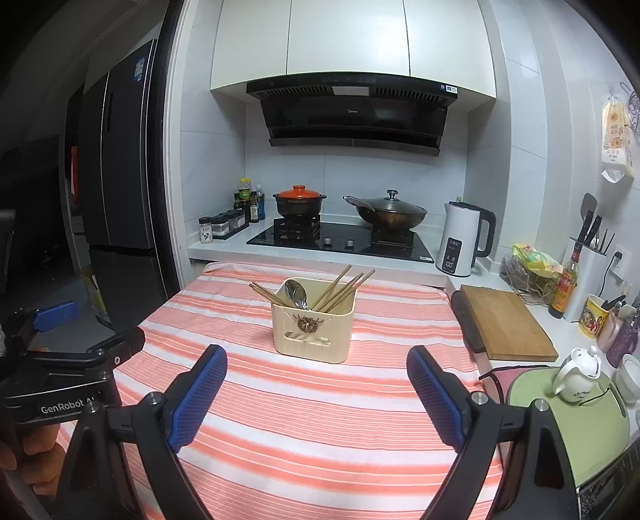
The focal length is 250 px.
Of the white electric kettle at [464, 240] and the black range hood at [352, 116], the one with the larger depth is the black range hood.
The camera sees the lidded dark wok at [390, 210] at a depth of 88.2 centimeters.
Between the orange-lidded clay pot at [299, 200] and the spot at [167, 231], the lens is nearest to the spot at [167, 231].
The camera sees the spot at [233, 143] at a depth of 113.7 centimeters.
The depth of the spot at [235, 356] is 48.9 centimeters.
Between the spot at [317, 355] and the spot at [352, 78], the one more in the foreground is the spot at [317, 355].
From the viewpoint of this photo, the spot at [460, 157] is 104.3 centimeters away.
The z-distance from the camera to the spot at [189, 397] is 7.8 centimeters.
